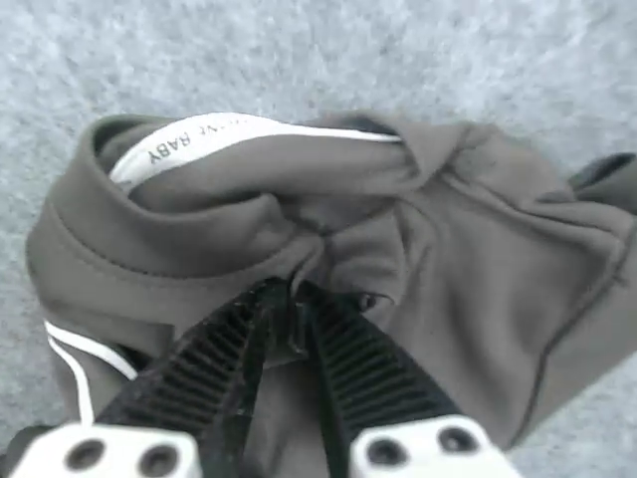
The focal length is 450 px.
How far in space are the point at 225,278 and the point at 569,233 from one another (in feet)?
0.297

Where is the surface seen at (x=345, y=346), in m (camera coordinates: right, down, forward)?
(0.007, 0.026, 0.105)

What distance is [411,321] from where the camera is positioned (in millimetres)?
129

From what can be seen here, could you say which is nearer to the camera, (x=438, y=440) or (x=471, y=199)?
(x=438, y=440)

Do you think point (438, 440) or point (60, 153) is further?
point (60, 153)

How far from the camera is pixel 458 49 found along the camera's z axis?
10.8 centimetres

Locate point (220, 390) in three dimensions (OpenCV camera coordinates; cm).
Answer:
(-1.9, 3.2, 9.2)

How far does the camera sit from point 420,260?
0.124 meters

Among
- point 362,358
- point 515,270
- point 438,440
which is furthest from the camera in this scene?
point 515,270

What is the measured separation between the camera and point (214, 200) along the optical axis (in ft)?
0.366

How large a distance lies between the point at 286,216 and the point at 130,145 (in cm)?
4.1

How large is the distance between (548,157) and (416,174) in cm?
3.6

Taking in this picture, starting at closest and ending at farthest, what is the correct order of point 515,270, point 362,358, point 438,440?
point 438,440 < point 362,358 < point 515,270

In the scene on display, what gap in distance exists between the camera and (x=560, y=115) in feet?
0.376

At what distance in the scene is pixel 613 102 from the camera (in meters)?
0.113

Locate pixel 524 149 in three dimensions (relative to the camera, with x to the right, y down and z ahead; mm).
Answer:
(53, -21, 114)

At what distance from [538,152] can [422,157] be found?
0.108 ft

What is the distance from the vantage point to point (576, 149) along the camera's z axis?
11.8cm

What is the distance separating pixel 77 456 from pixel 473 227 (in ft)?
0.327

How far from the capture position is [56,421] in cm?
16.6

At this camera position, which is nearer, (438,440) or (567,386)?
(438,440)

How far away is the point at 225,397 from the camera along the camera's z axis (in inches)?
3.57

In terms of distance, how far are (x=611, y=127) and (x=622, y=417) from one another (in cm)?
10.8
